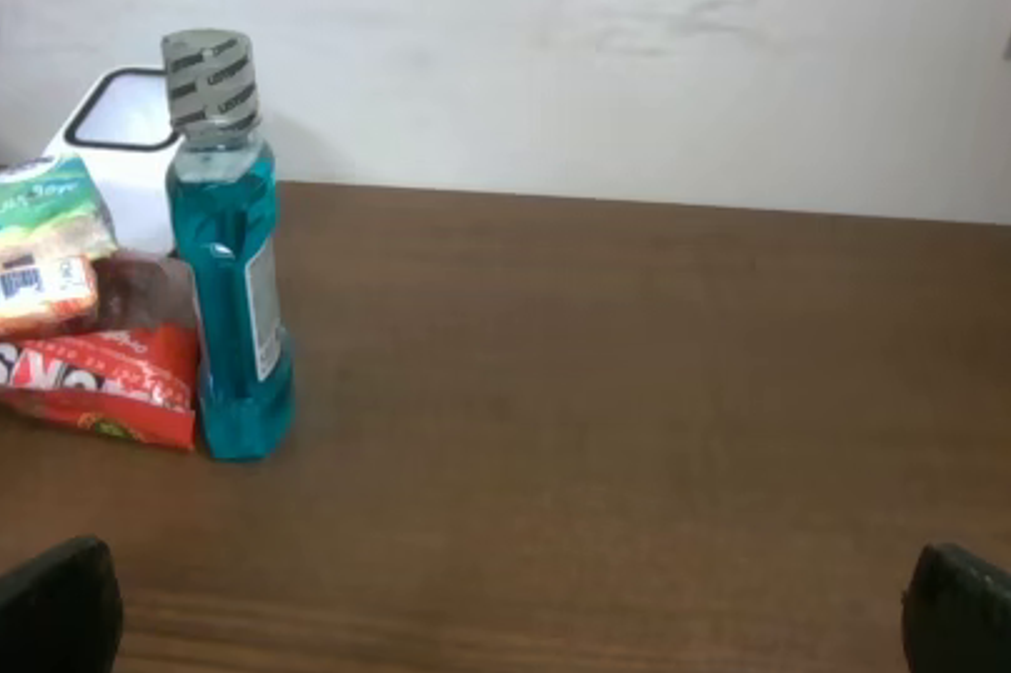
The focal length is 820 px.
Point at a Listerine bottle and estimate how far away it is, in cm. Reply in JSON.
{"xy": [223, 166], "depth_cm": 30.2}
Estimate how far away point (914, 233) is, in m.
0.612
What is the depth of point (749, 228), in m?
0.605
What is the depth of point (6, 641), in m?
0.074
